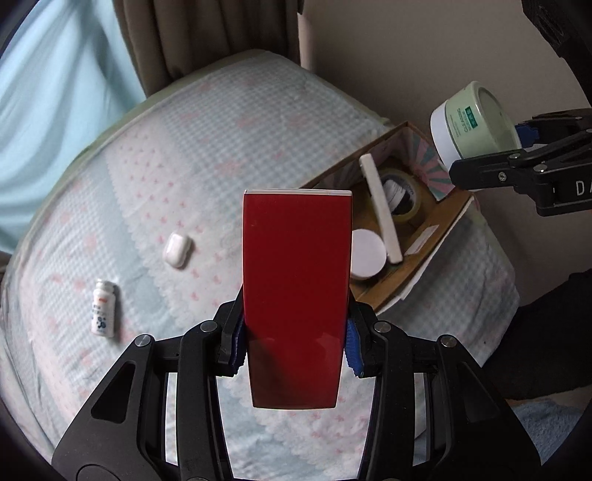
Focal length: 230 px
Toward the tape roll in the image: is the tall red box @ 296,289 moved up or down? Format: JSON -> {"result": "up"}
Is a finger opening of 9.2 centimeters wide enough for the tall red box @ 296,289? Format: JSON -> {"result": true}
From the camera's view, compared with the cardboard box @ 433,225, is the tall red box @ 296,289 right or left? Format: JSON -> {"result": "left"}
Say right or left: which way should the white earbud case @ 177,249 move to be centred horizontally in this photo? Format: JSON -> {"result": "right"}
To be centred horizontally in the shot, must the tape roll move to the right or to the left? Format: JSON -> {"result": "left"}
